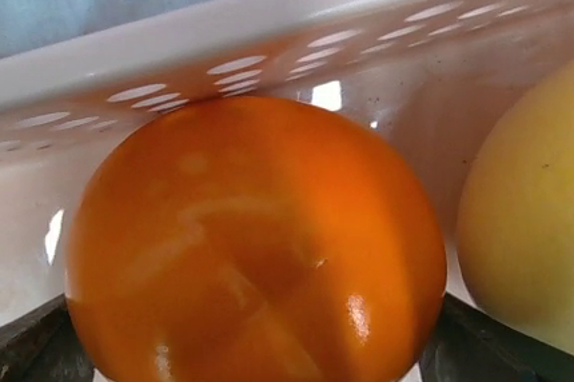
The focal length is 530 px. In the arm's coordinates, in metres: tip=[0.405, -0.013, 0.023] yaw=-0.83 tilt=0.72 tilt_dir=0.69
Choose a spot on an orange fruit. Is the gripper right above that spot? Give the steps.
Orange fruit: pixel (258, 262)
Where the gripper would land: (261, 298)
Error right in the image ≈ -0.003 m
Error up in the image ≈ 0.022 m
Image right, in the arm's axes = (cos(yaw), sin(yaw)) = (cos(-0.83), sin(-0.83)) = (0.675, -0.738)
Image up, in the arm's axes = (-sin(yaw), cos(yaw)) = (0.738, 0.675)
Move = error right × image right + error up × image up = -0.003 × (0.675, -0.738) + 0.022 × (0.738, 0.675) = (0.014, 0.017) m
Target = tip + move = (0.405, -0.013) + (0.014, 0.017) = (0.419, 0.004) m
Distance to move = √(0.014² + 0.017²) = 0.022 m
Lined up (within 0.02 m)? 0.022 ≥ 0.02, so no
